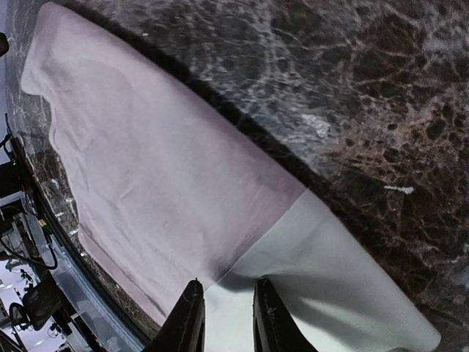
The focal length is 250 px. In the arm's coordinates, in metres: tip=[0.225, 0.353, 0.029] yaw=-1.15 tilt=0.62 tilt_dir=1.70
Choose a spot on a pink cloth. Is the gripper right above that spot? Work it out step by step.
Pink cloth: at (174, 191)
Spot straight below the gripper: (243, 288)
Offset right in the picture ≈ -0.035 m
Offset up in the picture ≈ 0.040 m
Picture right, in the arm's axes = (cos(yaw), sin(yaw)) = (cos(-1.15), sin(-1.15)) = (0.408, -0.913)
Picture up, in the arm's axes = (-sin(yaw), cos(yaw)) = (0.913, 0.408)
Move = offset right * picture right + offset up * picture up = -0.035 * (0.408, -0.913) + 0.040 * (0.913, 0.408) = (0.022, 0.048) m
New position = tip + move = (0.225, 0.353) + (0.022, 0.048) = (0.247, 0.401) m
Length of the move = sqrt(0.022^2 + 0.048^2) = 0.053 m
Lined up (within 0.02 m)? 0.053 >= 0.02, so no
